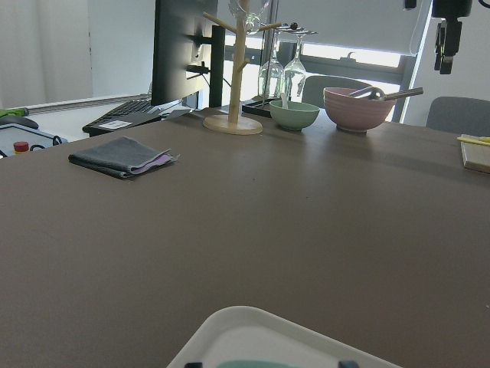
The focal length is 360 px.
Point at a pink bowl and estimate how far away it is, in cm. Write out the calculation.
Pixel: (353, 114)
Edges: (323, 102), (384, 118)
Size in the image = sqrt((384 - 323)^2 + (118 - 102)^2) = 63 px
Actual size: about 16.5 cm
Depth = focal length * actual size / size in the image = 360 * 16.5 / 63 = 94.3 cm
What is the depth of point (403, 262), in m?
0.400
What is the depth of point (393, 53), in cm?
226.3
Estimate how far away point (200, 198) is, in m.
0.496
